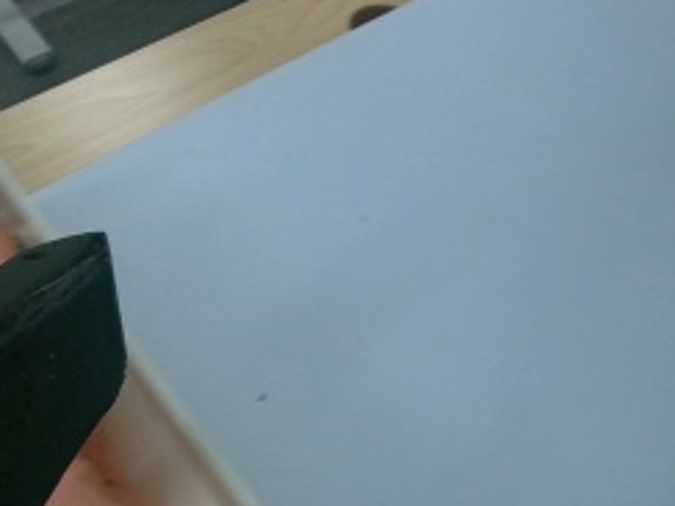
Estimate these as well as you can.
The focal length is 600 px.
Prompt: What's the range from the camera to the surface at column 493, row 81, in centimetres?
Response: Close to 39.8 cm.

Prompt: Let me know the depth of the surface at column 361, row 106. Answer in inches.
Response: About 15.1 in.

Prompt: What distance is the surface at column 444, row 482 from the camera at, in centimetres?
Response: The depth is 25.4 cm.

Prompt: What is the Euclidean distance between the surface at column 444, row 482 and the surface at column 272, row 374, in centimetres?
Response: 9.1 cm

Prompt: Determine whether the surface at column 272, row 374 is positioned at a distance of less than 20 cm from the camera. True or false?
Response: False.

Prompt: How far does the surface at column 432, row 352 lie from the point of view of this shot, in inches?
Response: Its depth is about 11.4 in.

